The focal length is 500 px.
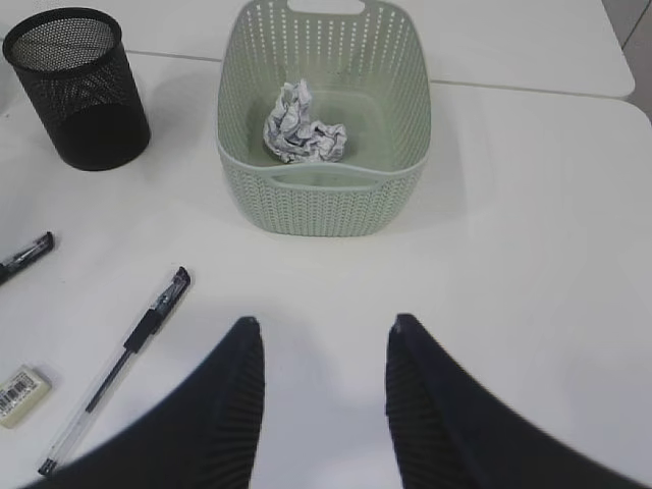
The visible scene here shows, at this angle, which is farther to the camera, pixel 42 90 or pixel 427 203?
pixel 427 203

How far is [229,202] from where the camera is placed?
41.8cm

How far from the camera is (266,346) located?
1.130 feet

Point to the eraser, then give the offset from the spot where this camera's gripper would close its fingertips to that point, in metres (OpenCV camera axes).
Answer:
(21,392), offset (-0.186, 0.078, 0.188)

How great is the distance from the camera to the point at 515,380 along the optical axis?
0.34 m

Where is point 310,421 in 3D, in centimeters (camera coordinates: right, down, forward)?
(-1.1, 12.4, 31.7)

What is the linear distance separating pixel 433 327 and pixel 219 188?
0.684 ft

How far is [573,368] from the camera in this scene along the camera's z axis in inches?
13.51

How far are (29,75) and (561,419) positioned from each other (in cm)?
42.8

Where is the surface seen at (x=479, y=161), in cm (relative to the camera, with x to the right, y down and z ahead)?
(13.8, -5.8, 45.6)

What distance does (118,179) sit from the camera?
427 mm

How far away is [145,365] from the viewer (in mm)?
334

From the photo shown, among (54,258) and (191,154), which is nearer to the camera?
(54,258)

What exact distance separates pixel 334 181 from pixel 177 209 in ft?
0.50

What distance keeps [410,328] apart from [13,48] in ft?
1.29

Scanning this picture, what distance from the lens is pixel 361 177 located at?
1.056ft

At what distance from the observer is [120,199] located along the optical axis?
0.41 meters

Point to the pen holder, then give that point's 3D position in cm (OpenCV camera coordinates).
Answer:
[76, 88], at (-18.1, -9.9, 36.4)

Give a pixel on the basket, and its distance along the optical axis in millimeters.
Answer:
(327, 199), 338 millimeters

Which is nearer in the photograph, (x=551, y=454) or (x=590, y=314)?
(x=551, y=454)
